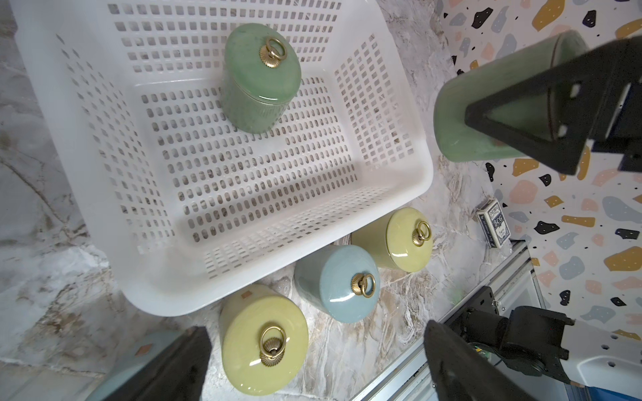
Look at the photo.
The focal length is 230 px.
- Estimate the actual length of the box. (in cm)
- 9.6 centimeters
- Tell me how far into the scene the box sits, measured from the camera. (in cm)
- 50.0 centimeters
